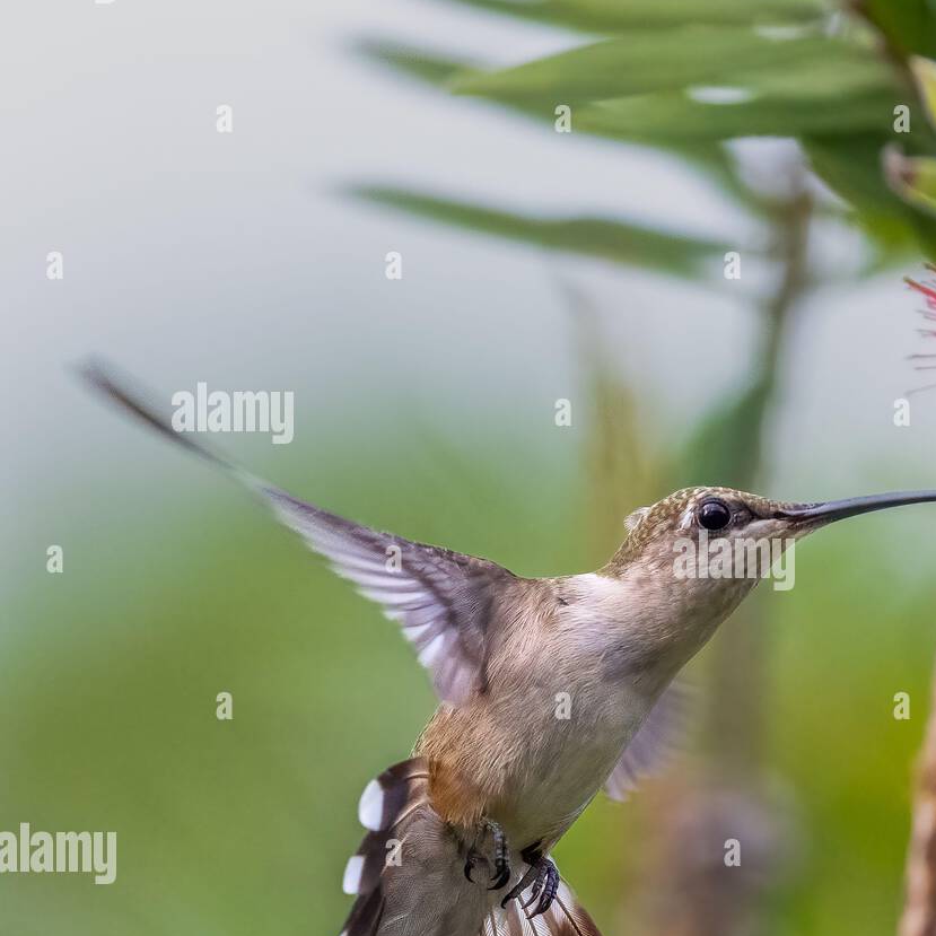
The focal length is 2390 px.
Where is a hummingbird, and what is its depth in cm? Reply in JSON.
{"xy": [517, 776], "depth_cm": 24.0}
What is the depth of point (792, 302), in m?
0.268
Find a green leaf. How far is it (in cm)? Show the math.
Position in the image: (664, 64)
Edges: (453, 82), (869, 50)
Size in pixels = sqrt((869 - 453)^2 + (82 - 50)^2) = 417 px
Real size: about 3.8 cm
Distance from the camera = focal length * real size / size in pixels = 2390 * 3.8 / 417 = 21.8 cm
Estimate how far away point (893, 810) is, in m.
0.326
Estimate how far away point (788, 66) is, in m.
0.217
